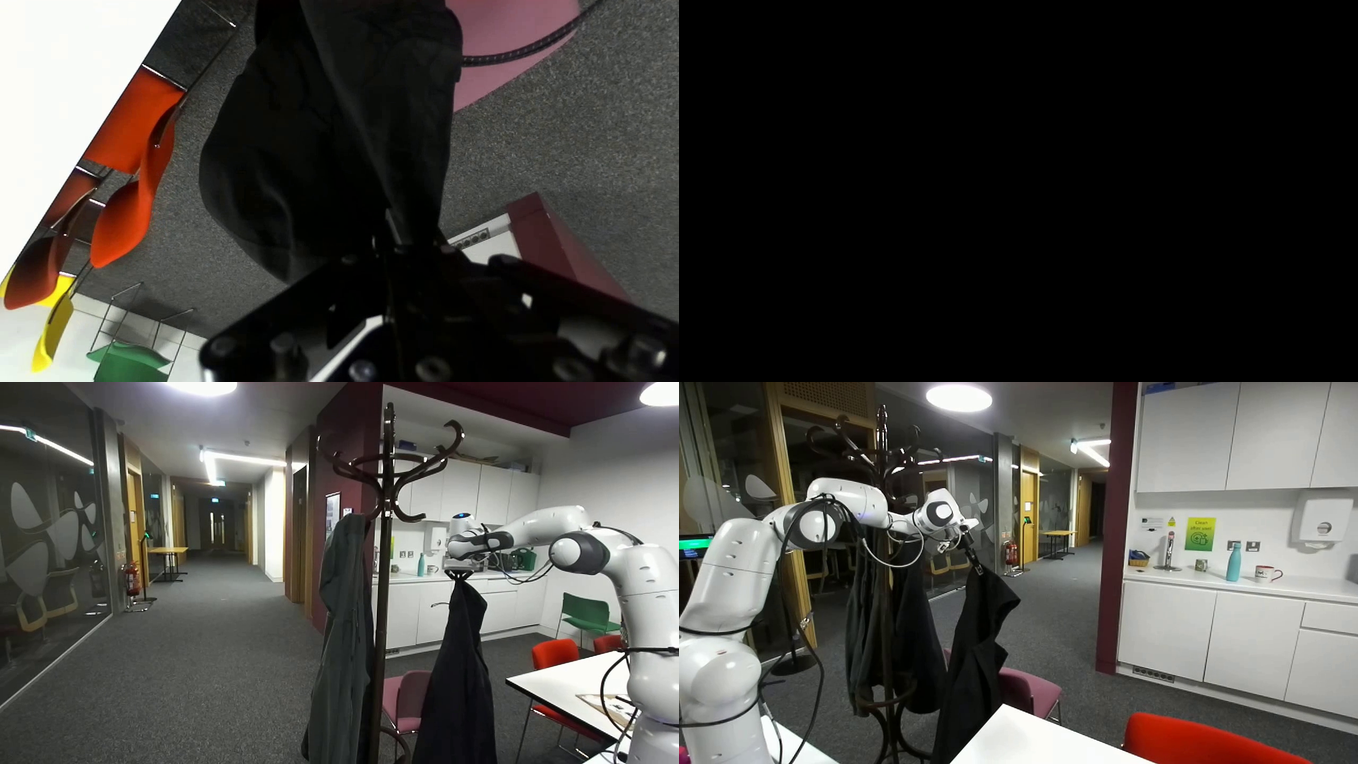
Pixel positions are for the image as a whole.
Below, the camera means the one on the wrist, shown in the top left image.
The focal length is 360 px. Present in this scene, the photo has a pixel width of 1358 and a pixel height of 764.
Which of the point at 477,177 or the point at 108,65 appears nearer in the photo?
the point at 108,65

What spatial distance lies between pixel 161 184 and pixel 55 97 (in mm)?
1329

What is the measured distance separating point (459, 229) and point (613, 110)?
2.936ft

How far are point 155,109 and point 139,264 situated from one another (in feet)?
6.121

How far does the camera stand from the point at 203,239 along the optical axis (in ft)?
7.274

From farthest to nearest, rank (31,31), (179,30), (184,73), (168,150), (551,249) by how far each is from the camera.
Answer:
(551,249) > (184,73) > (179,30) > (168,150) > (31,31)

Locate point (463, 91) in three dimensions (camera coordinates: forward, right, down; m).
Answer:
(0.881, 0.315, -0.239)

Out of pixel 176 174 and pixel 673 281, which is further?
pixel 673 281

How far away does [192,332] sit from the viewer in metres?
3.277

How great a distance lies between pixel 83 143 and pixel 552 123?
5.207 ft

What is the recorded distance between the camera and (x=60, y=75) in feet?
1.954

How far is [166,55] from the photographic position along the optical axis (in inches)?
53.29

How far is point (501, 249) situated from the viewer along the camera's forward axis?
176.0 centimetres

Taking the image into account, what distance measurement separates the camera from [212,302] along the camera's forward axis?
2.826 m

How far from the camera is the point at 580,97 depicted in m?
1.385

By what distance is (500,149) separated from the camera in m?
1.587

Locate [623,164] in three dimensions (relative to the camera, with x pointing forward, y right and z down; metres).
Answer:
(1.615, 1.284, -0.114)

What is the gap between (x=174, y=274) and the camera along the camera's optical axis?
100.58 inches

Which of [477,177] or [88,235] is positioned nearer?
[477,177]

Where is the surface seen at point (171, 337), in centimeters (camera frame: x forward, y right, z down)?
(311.3, -139.2, 126.3)

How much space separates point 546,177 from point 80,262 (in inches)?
111.51

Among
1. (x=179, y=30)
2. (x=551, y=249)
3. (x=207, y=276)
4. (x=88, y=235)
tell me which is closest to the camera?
(x=179, y=30)

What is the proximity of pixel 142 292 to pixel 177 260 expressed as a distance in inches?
25.87
